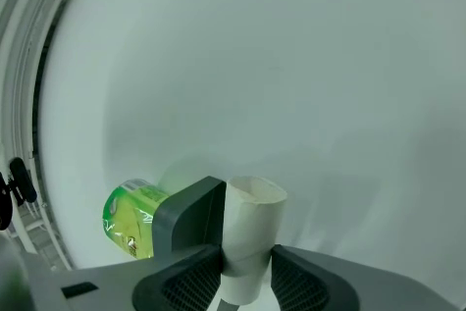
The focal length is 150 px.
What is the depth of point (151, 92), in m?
0.163
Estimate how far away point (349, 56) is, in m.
0.109
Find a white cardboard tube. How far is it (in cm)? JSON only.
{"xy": [253, 204], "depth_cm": 8.3}
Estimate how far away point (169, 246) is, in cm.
10.0
